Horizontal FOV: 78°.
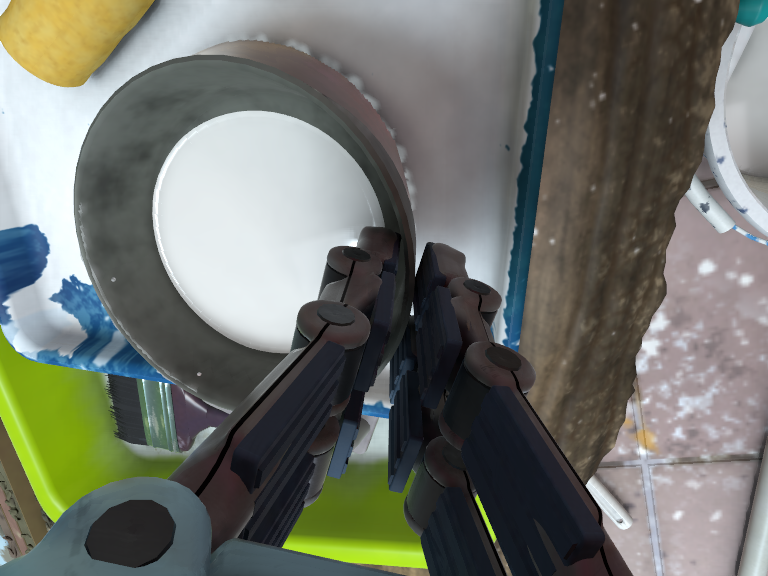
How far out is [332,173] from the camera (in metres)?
0.177

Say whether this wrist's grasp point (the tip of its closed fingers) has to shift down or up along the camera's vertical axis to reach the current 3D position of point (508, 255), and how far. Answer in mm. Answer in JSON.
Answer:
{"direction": "up", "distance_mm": 25}

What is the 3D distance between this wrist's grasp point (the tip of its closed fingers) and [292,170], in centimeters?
7.4

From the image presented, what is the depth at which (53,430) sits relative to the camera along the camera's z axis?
1.278 ft

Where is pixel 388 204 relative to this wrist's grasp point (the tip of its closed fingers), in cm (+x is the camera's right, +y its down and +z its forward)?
(-0.1, -4.2, 2.5)

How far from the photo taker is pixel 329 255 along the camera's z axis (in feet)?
0.403

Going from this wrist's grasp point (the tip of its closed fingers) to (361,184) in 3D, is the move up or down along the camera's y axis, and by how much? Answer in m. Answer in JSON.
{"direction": "up", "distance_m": 0.050}

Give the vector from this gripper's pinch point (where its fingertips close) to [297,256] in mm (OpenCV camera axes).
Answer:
(-38, -24, 42)

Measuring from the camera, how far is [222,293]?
201 millimetres

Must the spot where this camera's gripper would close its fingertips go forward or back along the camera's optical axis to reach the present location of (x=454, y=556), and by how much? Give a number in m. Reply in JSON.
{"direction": "back", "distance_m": 0.056}

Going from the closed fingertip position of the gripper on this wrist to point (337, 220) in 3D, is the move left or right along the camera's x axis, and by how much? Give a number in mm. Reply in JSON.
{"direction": "left", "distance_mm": 21}

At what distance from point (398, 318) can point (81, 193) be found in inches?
4.62

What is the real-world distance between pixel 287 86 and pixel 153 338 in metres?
0.112

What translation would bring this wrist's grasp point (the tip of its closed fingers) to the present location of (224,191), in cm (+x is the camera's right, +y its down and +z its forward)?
(-6.6, -5.0, 3.8)

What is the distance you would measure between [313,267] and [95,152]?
8.4 cm

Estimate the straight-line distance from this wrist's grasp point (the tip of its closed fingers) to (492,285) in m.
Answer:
0.092

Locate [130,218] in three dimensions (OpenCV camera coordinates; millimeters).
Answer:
(-99, -27, 185)

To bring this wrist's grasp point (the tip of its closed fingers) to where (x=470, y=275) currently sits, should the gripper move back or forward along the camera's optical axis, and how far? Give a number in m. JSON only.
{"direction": "forward", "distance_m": 0.083}

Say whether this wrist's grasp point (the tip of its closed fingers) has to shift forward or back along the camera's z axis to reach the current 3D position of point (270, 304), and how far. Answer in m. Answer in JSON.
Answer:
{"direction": "forward", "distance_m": 0.051}

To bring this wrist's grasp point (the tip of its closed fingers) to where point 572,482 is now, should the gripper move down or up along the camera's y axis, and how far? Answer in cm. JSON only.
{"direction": "down", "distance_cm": 1.8}
